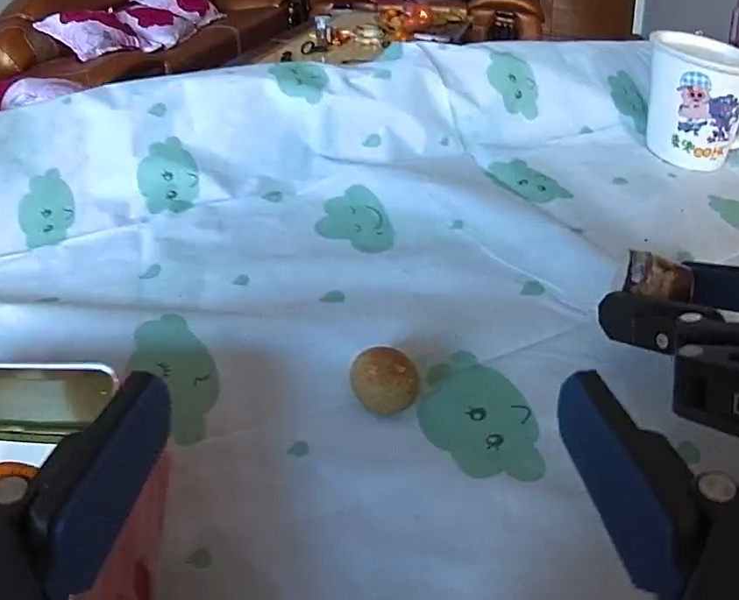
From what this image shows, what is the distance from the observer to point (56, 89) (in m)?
1.140

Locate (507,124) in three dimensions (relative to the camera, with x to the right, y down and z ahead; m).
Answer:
(0.111, -0.138, 0.401)

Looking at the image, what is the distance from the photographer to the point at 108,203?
0.328 meters

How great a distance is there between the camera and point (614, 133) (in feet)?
1.352

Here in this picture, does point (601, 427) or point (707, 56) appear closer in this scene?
point (601, 427)

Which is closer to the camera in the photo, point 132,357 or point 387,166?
point 132,357

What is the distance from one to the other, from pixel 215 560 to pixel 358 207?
228mm

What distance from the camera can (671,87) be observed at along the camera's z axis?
0.340 m

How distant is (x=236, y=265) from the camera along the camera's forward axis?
28.4 cm

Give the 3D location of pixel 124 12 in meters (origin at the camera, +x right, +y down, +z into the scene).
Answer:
(-1.232, -1.393, 2.180)

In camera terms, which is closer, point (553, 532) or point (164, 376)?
point (553, 532)

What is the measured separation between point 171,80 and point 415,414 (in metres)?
0.304

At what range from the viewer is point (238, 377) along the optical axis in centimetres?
22.2

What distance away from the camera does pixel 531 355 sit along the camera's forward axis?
0.752 feet

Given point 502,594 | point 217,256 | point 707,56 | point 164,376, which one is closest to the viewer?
point 502,594

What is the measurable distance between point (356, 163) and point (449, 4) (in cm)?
291.7

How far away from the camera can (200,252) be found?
0.292 metres

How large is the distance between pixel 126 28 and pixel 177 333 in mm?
2497

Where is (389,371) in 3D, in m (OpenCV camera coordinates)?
(0.008, 0.027, 0.200)

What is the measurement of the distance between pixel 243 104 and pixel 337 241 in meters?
0.138

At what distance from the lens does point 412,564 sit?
15.9cm

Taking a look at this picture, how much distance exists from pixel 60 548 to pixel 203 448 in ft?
0.441

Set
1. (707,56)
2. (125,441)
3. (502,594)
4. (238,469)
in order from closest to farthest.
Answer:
1. (125,441)
2. (502,594)
3. (238,469)
4. (707,56)
